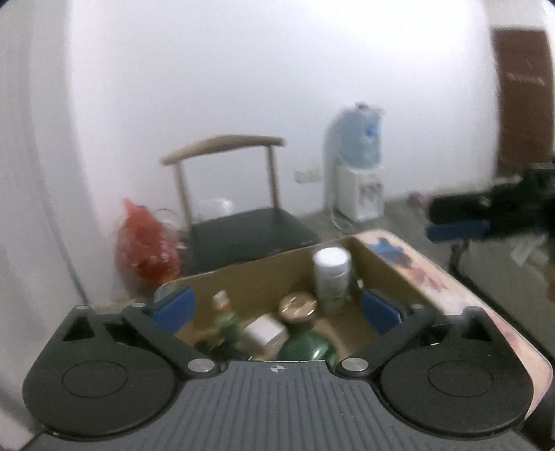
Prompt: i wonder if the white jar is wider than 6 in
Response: No.

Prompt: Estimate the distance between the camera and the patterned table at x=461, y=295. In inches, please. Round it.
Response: Roughly 16 in.

